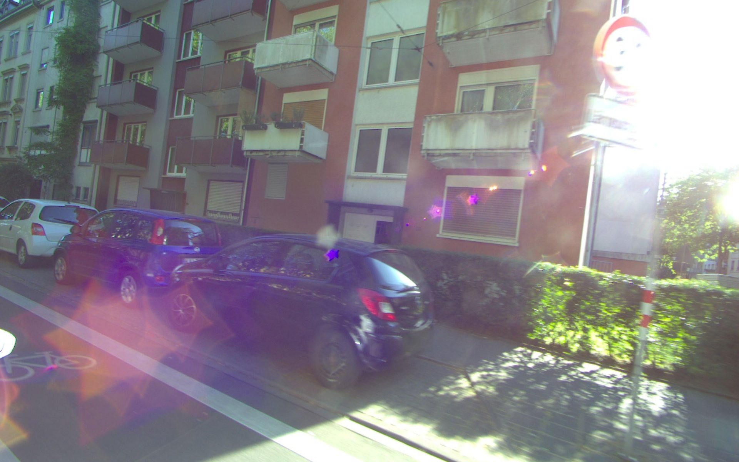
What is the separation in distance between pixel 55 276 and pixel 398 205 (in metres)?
8.06

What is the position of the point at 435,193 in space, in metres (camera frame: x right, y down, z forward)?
(1.76, -1.27, 10.49)

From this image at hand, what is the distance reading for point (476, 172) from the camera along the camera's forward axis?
9963 millimetres

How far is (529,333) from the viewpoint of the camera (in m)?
6.85

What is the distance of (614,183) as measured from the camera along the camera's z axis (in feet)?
81.3

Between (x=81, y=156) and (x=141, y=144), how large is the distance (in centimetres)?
664

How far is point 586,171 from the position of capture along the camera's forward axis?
28.4 ft

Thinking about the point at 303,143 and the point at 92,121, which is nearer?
the point at 303,143

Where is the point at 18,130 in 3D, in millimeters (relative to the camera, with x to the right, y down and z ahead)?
(-25311, -7636, 27244)

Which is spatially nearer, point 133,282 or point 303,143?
point 133,282

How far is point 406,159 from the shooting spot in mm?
11421

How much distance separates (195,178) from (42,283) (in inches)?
418

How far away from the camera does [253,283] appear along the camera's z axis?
4440 millimetres

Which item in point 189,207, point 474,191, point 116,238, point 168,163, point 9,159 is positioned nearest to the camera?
point 116,238

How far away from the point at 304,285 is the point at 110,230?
4.46 meters

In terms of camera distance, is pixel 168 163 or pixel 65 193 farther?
pixel 65 193

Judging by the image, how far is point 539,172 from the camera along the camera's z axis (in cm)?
916

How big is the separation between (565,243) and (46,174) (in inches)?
996

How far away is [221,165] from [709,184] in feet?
142

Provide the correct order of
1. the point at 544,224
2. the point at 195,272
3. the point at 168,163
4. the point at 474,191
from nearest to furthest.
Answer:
the point at 195,272 → the point at 544,224 → the point at 474,191 → the point at 168,163

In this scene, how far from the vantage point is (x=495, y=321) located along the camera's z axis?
25.3ft

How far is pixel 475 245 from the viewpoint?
987cm

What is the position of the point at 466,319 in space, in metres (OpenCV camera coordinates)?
(1.90, 1.49, 7.55)
